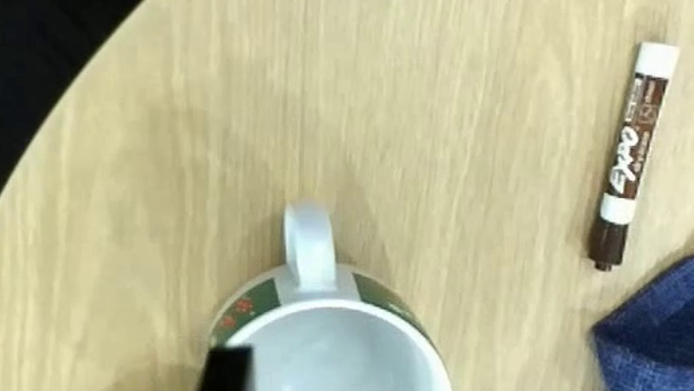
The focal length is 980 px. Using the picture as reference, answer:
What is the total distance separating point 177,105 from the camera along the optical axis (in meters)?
0.484

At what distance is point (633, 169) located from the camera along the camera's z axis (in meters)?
0.500

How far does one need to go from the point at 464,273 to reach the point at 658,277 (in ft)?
0.355

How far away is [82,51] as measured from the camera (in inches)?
47.18

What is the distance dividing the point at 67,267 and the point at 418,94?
0.198 metres

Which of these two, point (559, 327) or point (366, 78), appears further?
point (559, 327)

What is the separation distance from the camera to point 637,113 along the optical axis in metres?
0.493

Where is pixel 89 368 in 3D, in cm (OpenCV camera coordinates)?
(-13.7, 9.2, 51.5)

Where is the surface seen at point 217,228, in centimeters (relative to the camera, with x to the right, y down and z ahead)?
(-6.6, 1.7, 50.2)

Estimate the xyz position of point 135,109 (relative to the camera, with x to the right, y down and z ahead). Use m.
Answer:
(-0.103, -0.042, 0.482)

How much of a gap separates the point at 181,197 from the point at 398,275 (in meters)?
0.120

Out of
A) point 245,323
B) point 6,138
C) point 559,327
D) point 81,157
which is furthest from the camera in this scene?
point 6,138

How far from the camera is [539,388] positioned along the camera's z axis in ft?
1.798

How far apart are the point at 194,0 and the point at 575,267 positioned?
0.793 feet

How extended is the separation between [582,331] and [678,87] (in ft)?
0.457

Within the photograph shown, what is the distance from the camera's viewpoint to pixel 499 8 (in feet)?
1.601

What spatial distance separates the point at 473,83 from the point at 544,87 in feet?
0.119

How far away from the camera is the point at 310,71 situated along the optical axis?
1.594ft

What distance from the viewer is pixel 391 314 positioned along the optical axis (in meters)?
0.432

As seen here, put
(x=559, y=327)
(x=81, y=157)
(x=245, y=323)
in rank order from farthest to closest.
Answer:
(x=559, y=327) > (x=81, y=157) > (x=245, y=323)

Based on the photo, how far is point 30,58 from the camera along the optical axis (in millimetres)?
1193

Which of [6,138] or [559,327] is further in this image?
[6,138]
